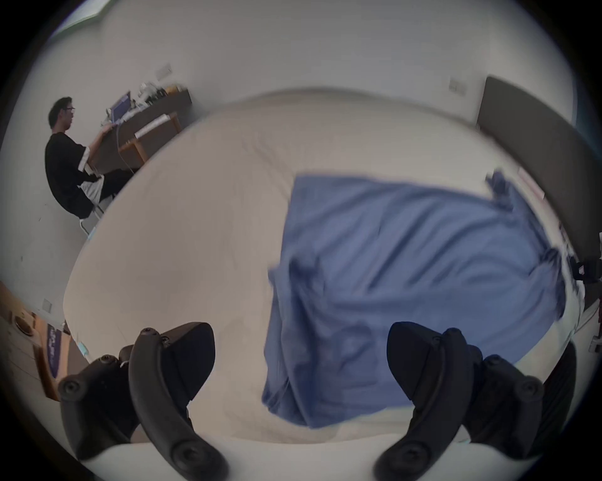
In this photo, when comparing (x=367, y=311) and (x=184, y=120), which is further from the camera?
(x=184, y=120)

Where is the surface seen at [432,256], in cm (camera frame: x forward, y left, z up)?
(19.5, -17.5, -2.1)

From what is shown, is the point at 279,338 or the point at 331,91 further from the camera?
the point at 331,91

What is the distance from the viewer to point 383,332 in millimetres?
157

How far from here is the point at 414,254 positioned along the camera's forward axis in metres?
0.200

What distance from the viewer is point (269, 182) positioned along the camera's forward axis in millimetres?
312

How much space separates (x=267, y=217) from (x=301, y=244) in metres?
0.075

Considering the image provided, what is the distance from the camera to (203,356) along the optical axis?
69mm

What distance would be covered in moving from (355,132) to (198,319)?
55.2 cm

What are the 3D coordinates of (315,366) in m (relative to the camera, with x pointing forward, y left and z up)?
(0.145, -0.014, -0.122)

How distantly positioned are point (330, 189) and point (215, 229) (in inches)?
7.71

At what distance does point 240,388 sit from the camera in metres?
0.134

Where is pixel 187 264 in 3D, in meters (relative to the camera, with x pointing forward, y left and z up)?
(0.224, 0.166, -0.033)

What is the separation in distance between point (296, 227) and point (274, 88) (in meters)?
1.237

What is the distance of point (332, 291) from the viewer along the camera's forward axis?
0.186 m

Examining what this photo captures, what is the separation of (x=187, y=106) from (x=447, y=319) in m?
1.744

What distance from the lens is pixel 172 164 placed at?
0.441 metres

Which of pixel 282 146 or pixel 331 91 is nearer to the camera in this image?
pixel 282 146

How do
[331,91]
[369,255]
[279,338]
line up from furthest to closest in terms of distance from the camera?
[331,91]
[369,255]
[279,338]

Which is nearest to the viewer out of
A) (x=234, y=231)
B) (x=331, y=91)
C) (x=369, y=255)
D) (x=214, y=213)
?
(x=369, y=255)

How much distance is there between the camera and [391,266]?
0.641 ft

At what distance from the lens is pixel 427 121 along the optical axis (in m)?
0.570

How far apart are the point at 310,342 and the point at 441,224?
10.03 inches
